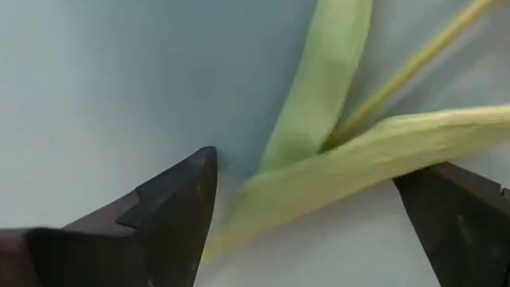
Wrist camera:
The sideways correction needed to align the end effector with the yellow tulip at (378, 141) is 15 mm to the right.
To line up on the yellow tulip at (378, 141), the camera view shows the gripper should go up.
